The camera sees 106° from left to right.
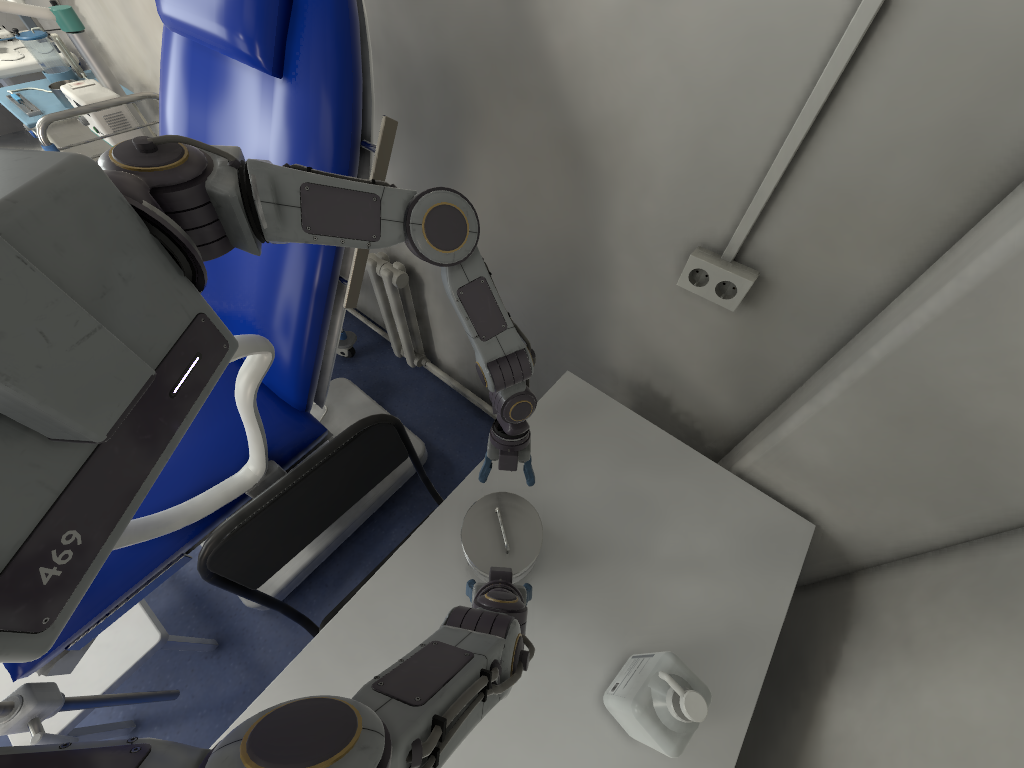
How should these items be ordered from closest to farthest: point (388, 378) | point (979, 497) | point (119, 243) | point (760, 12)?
point (119, 243), point (760, 12), point (979, 497), point (388, 378)

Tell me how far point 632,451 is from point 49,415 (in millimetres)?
872

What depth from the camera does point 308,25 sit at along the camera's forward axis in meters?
0.570

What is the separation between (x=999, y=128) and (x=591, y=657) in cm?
89.4

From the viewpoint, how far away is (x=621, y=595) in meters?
0.720

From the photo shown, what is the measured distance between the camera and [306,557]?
4.350 ft

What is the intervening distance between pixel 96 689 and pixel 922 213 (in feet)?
6.269

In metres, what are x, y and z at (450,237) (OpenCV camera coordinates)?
(-0.071, -0.168, 0.448)

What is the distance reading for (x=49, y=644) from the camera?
270 millimetres

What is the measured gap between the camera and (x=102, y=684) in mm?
967

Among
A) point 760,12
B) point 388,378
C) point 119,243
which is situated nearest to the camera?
point 119,243

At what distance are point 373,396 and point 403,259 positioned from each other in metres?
0.682

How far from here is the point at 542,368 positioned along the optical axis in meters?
1.362

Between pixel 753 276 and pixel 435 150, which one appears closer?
pixel 753 276

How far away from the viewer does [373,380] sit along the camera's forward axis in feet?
6.254

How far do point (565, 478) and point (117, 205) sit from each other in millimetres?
772

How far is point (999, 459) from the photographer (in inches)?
21.06

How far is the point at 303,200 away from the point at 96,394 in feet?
0.829

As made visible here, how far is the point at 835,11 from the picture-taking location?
1.543 feet

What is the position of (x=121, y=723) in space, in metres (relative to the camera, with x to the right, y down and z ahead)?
(-1.113, 0.968, 1.112)

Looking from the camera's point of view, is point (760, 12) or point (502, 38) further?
point (502, 38)

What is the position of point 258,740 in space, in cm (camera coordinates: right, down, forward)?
(-11.9, 16.7, 18.3)

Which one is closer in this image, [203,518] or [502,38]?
[203,518]
